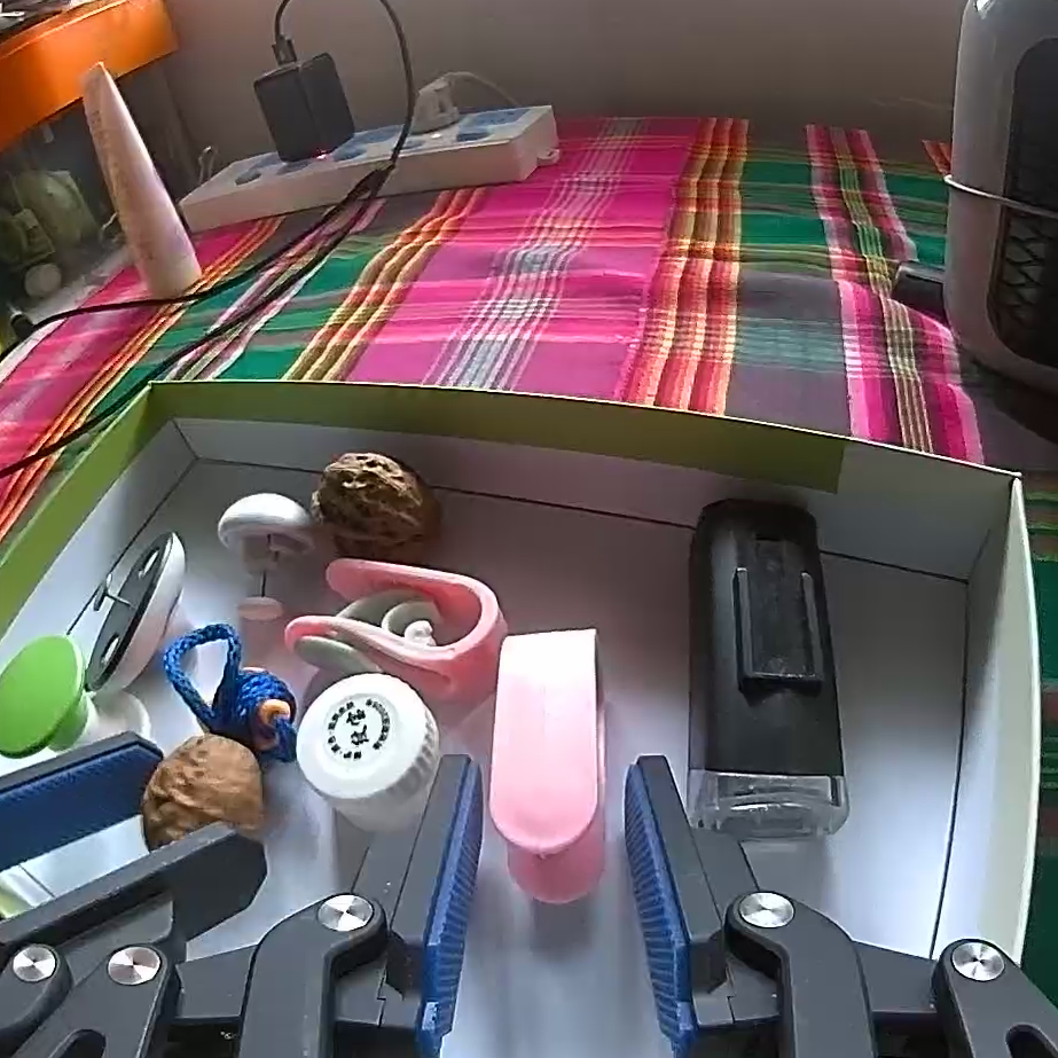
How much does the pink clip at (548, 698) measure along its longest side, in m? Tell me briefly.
I'd guess 0.048m.

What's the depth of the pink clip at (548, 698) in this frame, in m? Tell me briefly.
About 0.120m.

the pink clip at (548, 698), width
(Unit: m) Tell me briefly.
About 0.018m across.

